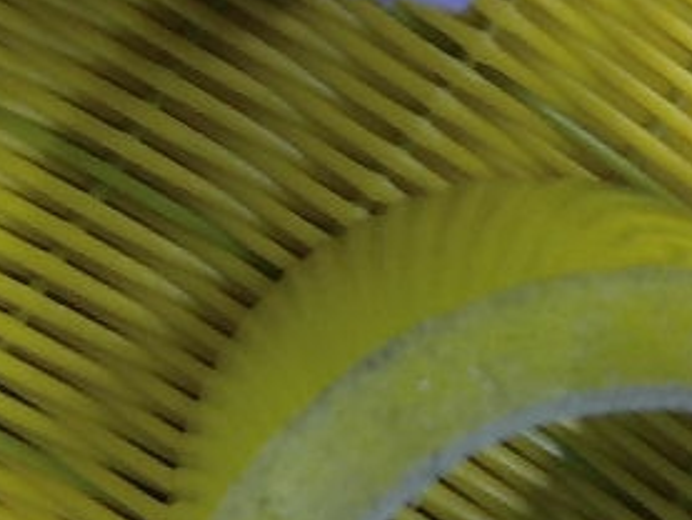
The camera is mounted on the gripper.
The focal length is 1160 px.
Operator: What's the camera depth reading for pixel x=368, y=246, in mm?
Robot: About 180 mm
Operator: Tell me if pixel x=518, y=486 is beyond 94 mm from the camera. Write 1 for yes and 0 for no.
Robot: 1
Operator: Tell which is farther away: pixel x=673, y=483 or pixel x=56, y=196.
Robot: Pixel x=673, y=483
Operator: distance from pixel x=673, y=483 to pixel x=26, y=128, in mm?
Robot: About 129 mm
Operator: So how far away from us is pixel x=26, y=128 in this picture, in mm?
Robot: About 183 mm
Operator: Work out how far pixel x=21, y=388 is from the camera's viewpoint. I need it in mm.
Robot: About 195 mm
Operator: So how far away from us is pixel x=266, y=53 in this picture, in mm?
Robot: About 186 mm
